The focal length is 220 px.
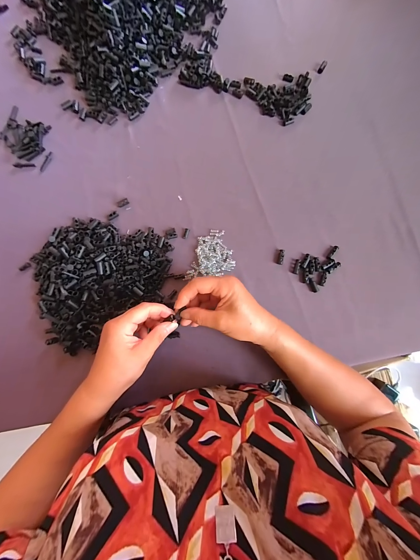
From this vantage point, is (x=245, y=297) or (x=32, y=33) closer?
(x=245, y=297)

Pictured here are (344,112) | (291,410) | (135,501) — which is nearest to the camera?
(135,501)

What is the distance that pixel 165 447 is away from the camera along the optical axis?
0.721 feet

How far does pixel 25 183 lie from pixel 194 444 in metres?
0.46

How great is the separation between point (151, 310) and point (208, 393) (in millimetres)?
142

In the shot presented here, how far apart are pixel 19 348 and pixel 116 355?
0.21 m

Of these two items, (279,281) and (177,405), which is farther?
(279,281)

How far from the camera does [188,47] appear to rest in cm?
38.2

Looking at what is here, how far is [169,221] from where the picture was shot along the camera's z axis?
0.36 metres

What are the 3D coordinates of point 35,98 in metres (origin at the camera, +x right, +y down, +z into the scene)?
(-0.304, -0.315, 0.376)

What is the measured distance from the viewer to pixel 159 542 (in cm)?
16.0

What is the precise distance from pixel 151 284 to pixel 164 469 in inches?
8.77

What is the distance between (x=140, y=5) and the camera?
36.1 centimetres

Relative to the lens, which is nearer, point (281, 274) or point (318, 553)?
point (318, 553)

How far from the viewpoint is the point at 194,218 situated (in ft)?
1.18

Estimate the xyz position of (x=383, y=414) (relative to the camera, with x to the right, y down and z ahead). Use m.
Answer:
(0.222, 0.172, 0.276)

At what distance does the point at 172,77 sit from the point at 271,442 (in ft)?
1.83

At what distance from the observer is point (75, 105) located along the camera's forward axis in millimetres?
366

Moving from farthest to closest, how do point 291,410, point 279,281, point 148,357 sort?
point 279,281 > point 148,357 > point 291,410

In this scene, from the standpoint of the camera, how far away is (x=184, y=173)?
366 mm

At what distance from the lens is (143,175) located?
364mm

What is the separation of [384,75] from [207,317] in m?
0.63

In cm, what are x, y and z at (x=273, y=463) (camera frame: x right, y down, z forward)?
(5.9, 16.9, 19.9)
